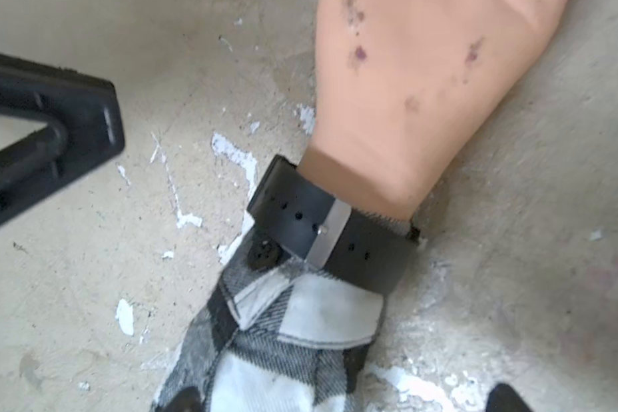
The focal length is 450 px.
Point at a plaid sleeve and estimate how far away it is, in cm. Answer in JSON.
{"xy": [284, 330], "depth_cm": 14.3}
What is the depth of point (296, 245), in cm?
14.2
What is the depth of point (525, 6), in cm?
15.6
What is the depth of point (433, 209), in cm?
18.7
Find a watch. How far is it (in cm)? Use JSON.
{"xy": [337, 238], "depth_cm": 14.0}
